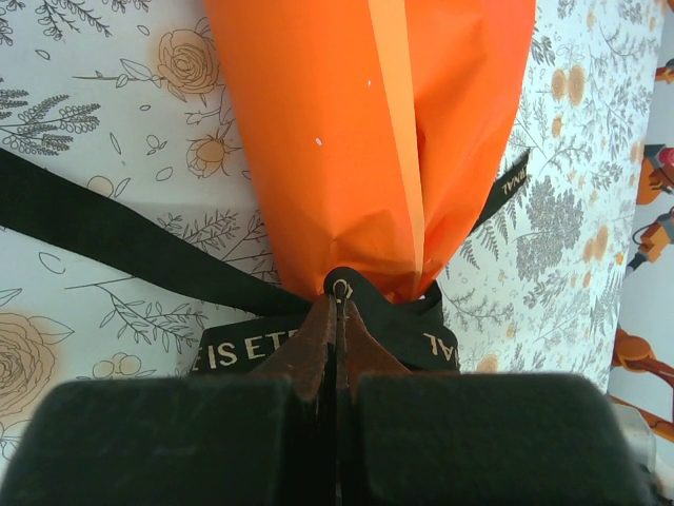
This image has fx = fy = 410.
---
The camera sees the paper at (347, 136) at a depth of 15.0 cm.
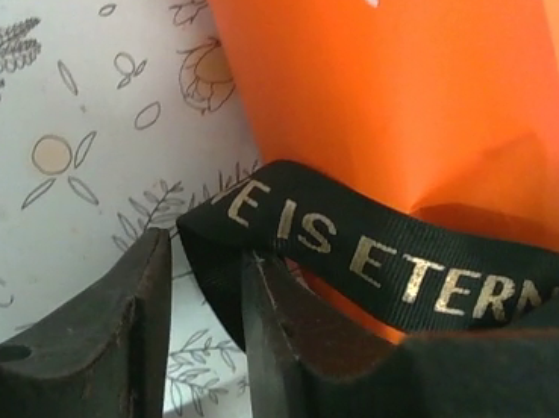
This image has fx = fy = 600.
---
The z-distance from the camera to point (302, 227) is 12.6 cm.
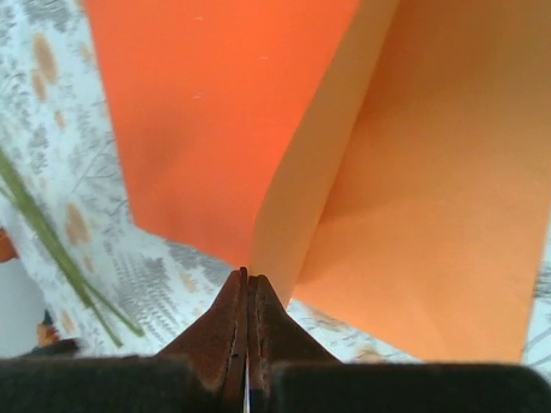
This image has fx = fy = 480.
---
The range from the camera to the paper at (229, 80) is 23.6 cm.
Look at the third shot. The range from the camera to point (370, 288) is 22.3 cm.
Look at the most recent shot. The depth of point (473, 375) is 3.4 cm.
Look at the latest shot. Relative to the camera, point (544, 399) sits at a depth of 3.3 cm.
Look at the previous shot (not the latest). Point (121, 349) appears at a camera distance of 8.4 cm.
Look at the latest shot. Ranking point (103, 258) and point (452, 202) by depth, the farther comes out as point (103, 258).
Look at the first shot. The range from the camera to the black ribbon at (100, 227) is 16.3 cm.
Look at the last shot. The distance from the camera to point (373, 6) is 16.5 cm.
